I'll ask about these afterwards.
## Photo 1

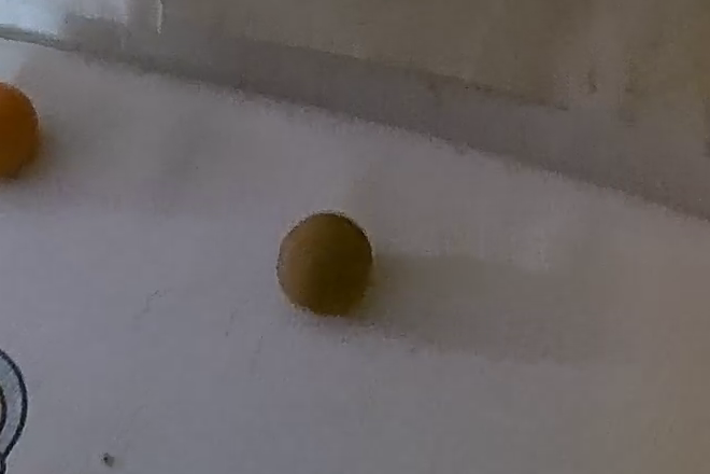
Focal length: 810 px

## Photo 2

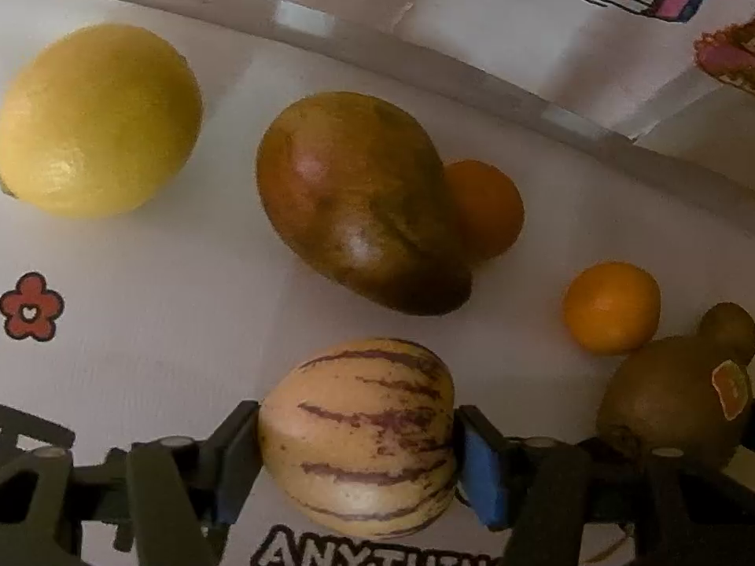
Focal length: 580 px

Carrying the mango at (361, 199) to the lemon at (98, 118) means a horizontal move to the left in the frame.
